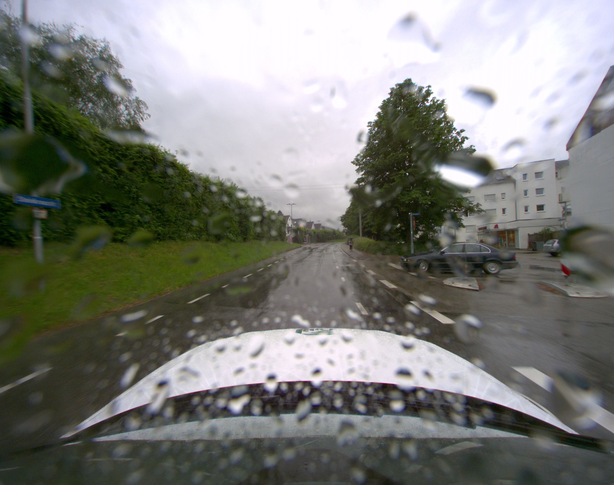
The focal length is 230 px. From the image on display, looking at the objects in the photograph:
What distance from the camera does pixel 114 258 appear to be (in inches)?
301

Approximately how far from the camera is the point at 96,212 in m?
8.09

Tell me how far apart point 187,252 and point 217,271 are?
2314 mm

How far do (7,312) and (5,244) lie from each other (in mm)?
3248

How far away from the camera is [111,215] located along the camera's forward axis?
872 cm

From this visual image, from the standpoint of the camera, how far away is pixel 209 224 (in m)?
16.4

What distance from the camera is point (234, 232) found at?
20.9 metres

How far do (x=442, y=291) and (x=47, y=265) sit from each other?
9.81 meters

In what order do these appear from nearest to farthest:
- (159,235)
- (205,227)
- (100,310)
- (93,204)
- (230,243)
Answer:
1. (100,310)
2. (93,204)
3. (159,235)
4. (205,227)
5. (230,243)

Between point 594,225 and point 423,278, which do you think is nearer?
point 423,278

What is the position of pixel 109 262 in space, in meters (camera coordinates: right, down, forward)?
(-6.38, 0.68, 7.24)

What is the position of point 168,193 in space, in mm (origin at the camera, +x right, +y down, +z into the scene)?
(-7077, -2347, 11384)

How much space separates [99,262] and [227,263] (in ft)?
20.8

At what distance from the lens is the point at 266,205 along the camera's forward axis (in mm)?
29204

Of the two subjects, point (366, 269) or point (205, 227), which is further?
point (205, 227)

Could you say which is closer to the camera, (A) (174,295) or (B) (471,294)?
(B) (471,294)

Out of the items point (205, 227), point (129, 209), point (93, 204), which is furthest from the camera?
point (205, 227)

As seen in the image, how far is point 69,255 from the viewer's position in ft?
22.0

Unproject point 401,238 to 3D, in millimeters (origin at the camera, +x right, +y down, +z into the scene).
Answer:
(8633, -253, 22067)

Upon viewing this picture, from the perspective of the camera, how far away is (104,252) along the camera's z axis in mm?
7790

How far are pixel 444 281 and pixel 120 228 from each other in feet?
40.0

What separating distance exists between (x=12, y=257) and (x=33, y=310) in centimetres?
230

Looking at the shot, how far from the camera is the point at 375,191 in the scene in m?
18.6
